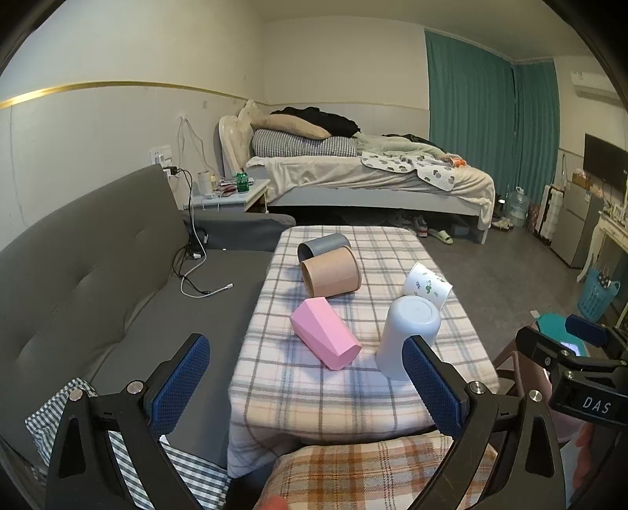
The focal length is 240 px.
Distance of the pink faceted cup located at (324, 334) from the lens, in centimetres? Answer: 30.7
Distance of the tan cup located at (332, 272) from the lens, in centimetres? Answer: 41.1
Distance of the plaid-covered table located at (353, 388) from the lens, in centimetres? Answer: 28.7
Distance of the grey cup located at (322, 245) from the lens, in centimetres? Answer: 49.0
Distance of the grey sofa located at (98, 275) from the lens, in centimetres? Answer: 54.7
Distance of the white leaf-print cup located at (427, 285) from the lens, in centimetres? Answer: 38.4
